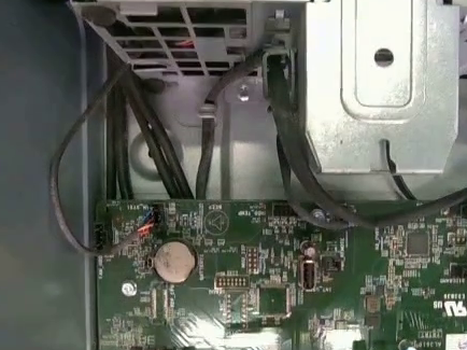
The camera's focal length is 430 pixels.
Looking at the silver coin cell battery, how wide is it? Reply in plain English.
The breadth of the silver coin cell battery is about 20 millimeters.
